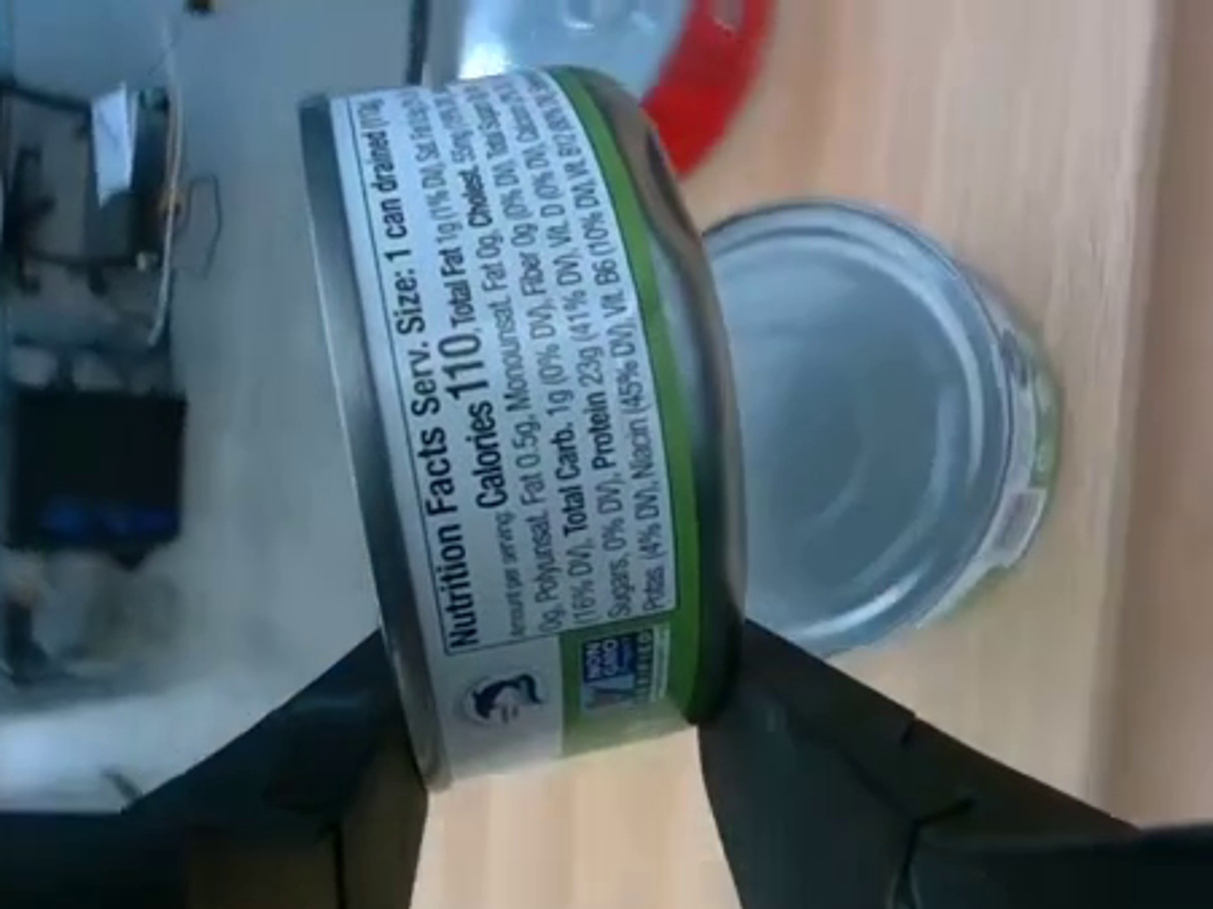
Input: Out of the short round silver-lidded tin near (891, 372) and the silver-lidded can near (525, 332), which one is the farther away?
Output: short round silver-lidded tin
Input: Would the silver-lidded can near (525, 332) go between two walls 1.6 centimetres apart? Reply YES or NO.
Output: NO.
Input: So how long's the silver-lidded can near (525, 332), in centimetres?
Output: 6.6
